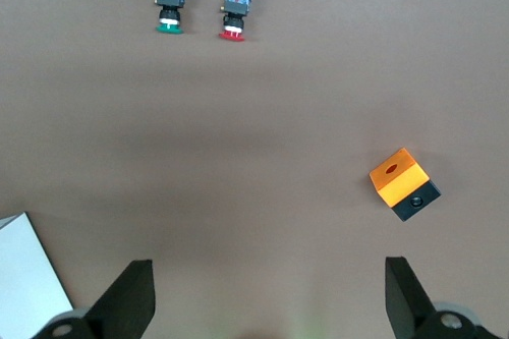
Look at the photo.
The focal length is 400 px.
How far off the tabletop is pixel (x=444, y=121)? 0 mm.
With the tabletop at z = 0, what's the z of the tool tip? 467 mm.
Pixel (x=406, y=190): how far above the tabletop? 77 mm.
